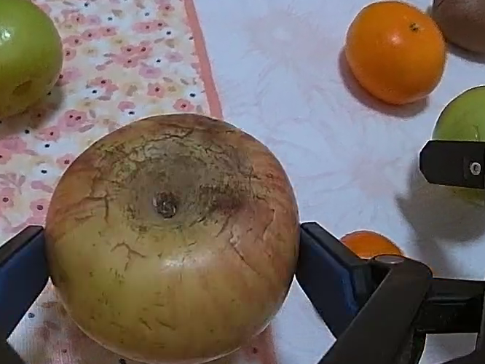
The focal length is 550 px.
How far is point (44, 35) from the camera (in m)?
0.227
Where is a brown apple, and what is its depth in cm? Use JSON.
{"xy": [171, 237], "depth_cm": 12.4}
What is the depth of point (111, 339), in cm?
12.6
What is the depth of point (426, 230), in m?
0.239
